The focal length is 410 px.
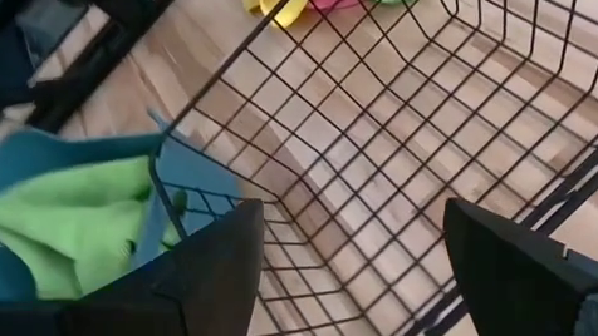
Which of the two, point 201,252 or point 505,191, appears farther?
point 505,191

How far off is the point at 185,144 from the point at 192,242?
0.859 feet

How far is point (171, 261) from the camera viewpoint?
73 millimetres

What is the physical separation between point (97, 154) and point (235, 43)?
0.20 m

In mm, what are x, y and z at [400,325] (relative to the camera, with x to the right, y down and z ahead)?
(74, 115, 301)

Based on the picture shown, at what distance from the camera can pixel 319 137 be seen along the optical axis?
15.17 inches

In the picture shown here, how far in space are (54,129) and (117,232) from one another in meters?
0.39

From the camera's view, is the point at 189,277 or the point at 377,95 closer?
the point at 189,277

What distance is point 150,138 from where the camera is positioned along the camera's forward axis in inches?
15.37

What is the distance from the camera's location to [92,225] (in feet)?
1.17

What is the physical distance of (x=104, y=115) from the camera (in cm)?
58.9

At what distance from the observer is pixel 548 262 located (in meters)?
0.07

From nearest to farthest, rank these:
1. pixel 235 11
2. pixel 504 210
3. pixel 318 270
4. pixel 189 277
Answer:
pixel 189 277, pixel 504 210, pixel 318 270, pixel 235 11

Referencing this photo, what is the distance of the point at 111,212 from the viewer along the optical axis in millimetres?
364

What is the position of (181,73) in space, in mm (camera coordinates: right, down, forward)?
(-150, -122, 529)

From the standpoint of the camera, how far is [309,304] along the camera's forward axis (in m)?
0.34

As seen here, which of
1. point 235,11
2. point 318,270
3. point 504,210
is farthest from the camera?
point 235,11

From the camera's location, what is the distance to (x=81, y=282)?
0.34 meters

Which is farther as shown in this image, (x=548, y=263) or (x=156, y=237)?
(x=156, y=237)

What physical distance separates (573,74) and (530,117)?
0.141 feet

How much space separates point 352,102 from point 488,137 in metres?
0.13

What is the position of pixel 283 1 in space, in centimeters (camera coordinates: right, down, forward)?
(-1.1, -11.7, 28.2)

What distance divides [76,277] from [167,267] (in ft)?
1.14
